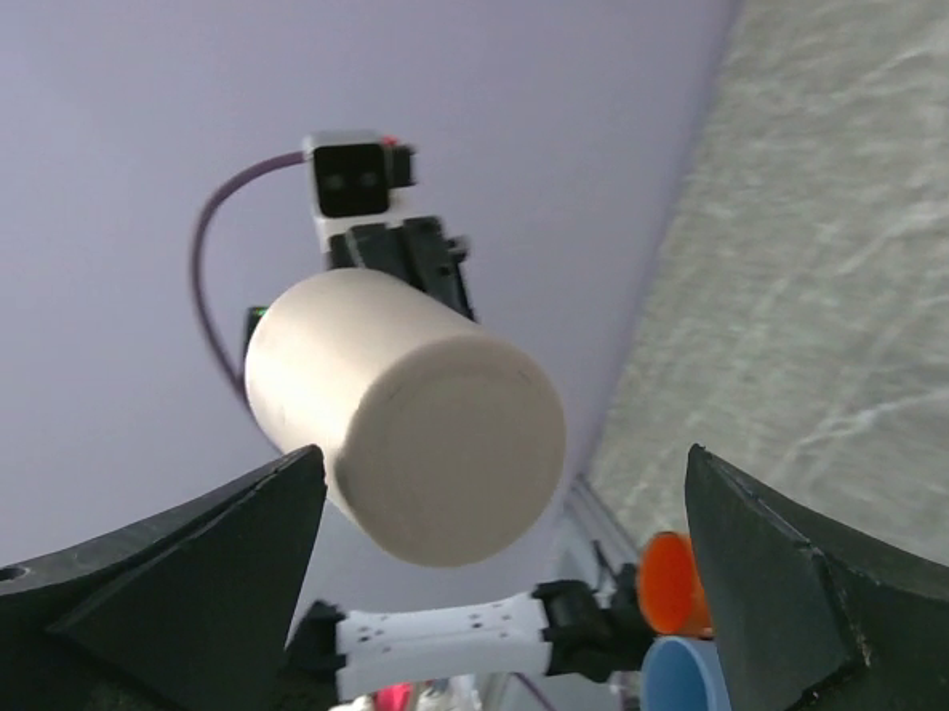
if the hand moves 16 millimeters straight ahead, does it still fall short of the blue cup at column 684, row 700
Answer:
Yes.
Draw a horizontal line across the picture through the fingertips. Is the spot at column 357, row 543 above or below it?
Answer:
The spot at column 357, row 543 appears below the fingertips in the picture.
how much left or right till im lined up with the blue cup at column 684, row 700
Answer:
The side-to-side move that centers the gripper on the blue cup at column 684, row 700 is 128 millimeters to the right.
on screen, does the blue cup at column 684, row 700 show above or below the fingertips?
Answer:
The blue cup at column 684, row 700 appears below the fingertips in the frame.
